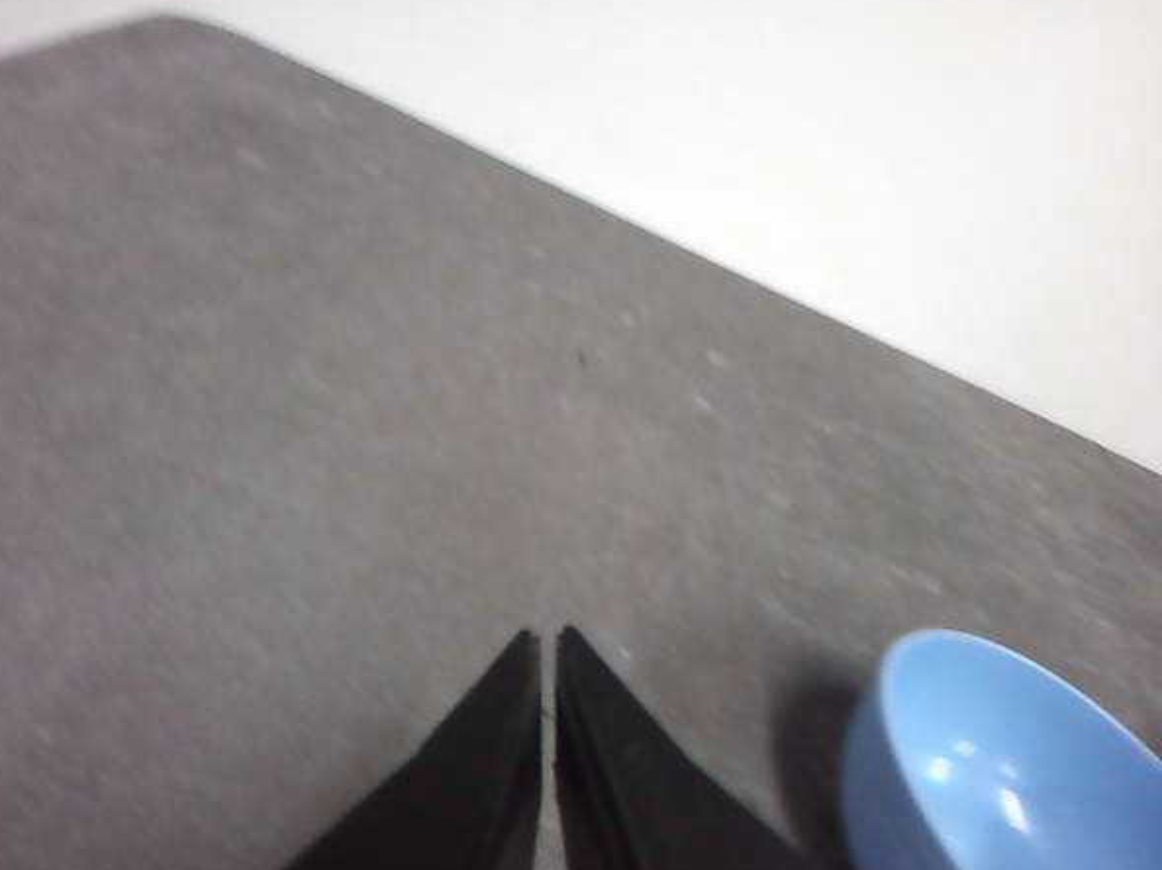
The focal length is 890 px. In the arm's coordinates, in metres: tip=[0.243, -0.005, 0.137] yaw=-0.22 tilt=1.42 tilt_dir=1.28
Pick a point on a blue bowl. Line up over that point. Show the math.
Blue bowl: pixel (994, 792)
Spot straight below the gripper: below the picture
Gap right in the picture ≈ 0.209 m
Gap up in the picture ≈ 0.115 m
Picture right, in the arm's axes = (cos(yaw), sin(yaw)) = (cos(-0.22), sin(-0.22)) = (0.976, -0.218)
Picture up, in the arm's axes = (-sin(yaw), cos(yaw)) = (0.218, 0.976)
Move = gap right · picture right + gap up · picture up = 0.209 · (0.976, -0.218) + 0.115 · (0.218, 0.976) = (0.229, 0.067) m
Target = tip + move = (0.243, -0.005) + (0.229, 0.067) = (0.472, 0.062) m
Length of the move = √(0.229² + 0.067²) = 0.239 m
Lined up before moving (within 0.02 m)? 0.239 ≥ 0.02, so no
